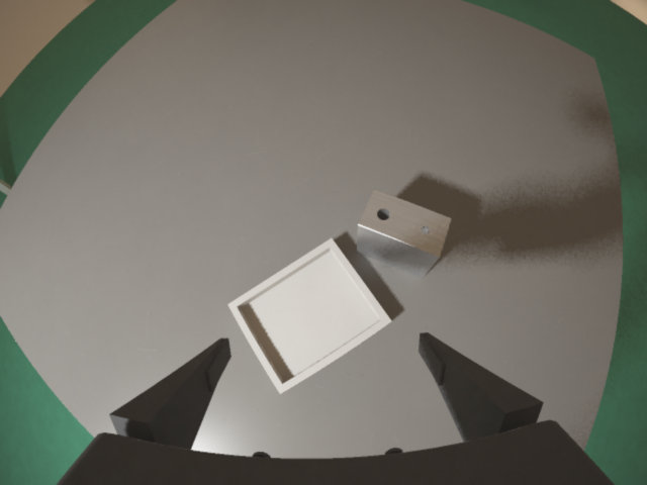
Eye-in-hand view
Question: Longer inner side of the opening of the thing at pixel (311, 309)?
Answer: about 3.9 inches

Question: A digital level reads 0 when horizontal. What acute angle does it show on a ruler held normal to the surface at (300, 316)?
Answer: about 90°

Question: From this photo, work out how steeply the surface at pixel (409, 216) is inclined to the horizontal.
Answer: about 0°

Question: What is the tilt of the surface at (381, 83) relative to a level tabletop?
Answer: about 0°

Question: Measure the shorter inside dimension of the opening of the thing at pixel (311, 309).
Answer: about 3.1 inches

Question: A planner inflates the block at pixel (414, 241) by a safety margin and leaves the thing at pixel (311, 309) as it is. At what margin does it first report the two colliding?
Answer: about 0.6 inches

